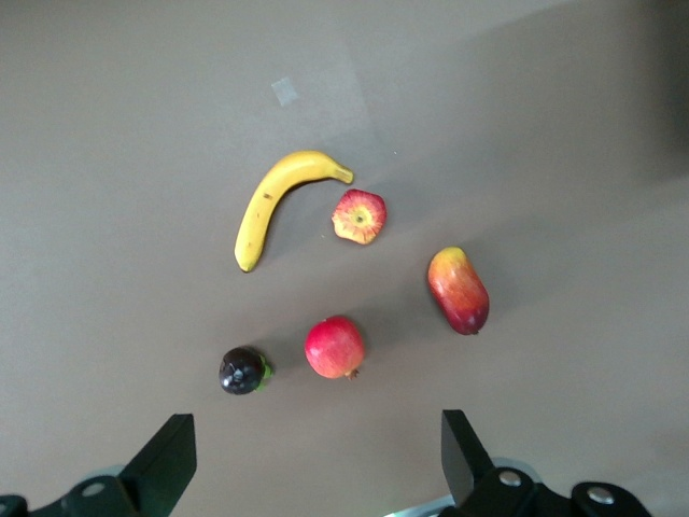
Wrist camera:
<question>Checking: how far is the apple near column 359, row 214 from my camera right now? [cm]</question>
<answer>around 50.2 cm</answer>
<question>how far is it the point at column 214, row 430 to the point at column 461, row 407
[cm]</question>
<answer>around 36.6 cm</answer>
